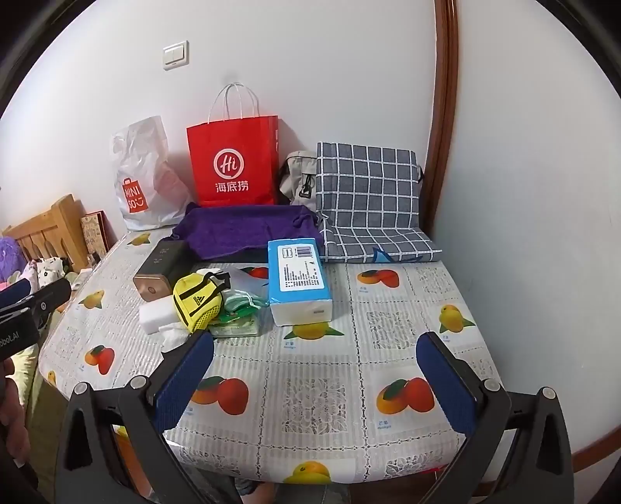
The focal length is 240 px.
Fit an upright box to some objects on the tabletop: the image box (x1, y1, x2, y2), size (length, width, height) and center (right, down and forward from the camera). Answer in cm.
1. blue and white box: [268, 238, 333, 326], [14.6, 8.7, 5.9], [-2.3, 4.9, 39.1] cm

